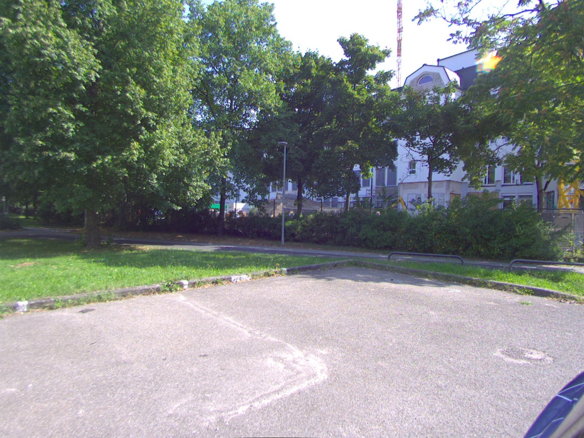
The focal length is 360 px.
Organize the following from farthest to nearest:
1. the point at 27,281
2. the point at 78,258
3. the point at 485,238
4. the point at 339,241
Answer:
the point at 339,241 > the point at 485,238 > the point at 78,258 > the point at 27,281

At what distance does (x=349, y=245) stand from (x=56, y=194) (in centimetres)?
1119

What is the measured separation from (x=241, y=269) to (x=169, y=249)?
556cm

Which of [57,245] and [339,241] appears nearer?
[57,245]

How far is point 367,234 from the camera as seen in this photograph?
1544 cm

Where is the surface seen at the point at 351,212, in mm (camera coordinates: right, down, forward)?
(2691, -271, 16613)

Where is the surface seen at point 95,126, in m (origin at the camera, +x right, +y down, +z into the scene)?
(-5.79, -2.61, 10.40)

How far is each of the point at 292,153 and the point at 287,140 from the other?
0.64 m

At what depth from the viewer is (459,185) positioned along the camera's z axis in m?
46.2

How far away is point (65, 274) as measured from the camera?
7.22m

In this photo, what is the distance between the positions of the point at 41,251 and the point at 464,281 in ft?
40.4

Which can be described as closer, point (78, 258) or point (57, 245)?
point (78, 258)

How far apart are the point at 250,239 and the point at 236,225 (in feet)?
11.0

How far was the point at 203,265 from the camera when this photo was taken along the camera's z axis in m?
8.57

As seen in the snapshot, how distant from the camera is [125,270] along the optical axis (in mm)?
7977

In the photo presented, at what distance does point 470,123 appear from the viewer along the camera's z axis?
14160 mm

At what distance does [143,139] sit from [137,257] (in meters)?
3.38

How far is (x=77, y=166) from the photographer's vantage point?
33.2 ft

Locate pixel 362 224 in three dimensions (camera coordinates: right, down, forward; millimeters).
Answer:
(3142, 224, 16261)

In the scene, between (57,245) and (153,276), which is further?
(57,245)

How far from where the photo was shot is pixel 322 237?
675 inches

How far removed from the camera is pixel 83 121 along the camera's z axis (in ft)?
33.5

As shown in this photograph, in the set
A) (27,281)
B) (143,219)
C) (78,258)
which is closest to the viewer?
(27,281)
